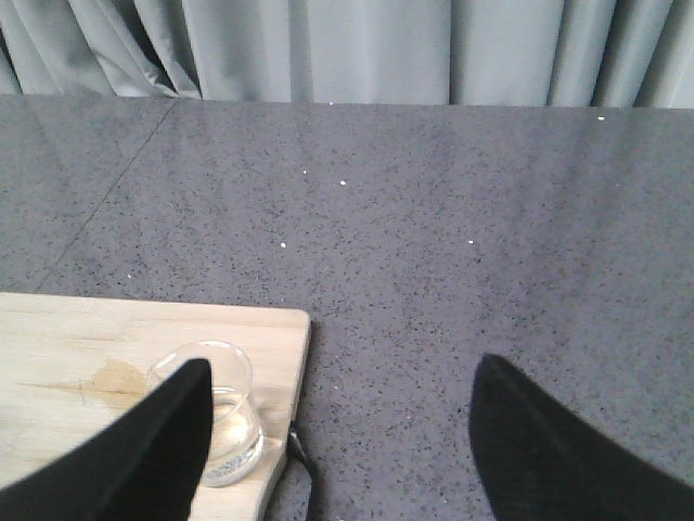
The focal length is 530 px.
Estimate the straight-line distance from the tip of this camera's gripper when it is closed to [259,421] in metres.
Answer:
0.19

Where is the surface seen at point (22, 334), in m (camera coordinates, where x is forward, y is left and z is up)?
(0.348, 0.214, -0.056)

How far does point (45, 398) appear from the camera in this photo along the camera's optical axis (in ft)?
1.02

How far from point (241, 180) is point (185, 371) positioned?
42.2cm

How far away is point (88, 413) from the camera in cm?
30.5

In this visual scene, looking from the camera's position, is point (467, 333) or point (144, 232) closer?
point (467, 333)

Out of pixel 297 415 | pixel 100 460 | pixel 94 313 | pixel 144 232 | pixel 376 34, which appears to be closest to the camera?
pixel 100 460

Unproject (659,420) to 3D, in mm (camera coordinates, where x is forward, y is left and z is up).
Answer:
(313, -180, -100)

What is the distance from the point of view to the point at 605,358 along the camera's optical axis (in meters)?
0.35

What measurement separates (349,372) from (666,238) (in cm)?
28.5

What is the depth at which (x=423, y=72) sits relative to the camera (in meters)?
0.60

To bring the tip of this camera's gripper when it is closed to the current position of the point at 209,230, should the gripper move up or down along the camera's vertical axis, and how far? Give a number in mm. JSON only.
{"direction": "up", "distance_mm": 48}

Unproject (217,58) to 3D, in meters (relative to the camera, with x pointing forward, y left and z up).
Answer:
(0.604, 0.151, 0.216)

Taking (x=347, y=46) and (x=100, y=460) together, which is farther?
(x=347, y=46)

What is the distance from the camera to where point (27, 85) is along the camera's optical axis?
655 millimetres

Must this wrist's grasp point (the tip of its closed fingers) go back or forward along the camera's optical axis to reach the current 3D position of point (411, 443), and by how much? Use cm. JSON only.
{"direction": "forward", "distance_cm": 18.8}

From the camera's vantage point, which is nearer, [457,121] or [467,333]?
[467,333]

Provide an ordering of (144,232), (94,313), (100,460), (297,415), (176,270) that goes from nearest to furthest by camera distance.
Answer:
(100,460)
(297,415)
(94,313)
(176,270)
(144,232)

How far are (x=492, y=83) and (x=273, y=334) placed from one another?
1.366 feet

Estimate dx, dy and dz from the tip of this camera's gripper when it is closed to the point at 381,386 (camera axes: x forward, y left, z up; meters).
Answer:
(0.216, -0.018, -0.055)

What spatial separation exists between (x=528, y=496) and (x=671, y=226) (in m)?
0.43

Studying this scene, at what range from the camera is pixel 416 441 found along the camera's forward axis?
306 millimetres

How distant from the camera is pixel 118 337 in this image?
345 mm

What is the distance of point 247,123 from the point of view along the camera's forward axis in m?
0.59

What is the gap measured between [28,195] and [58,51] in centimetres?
21.4

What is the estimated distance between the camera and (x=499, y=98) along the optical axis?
615 mm

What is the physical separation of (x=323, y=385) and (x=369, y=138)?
309 millimetres
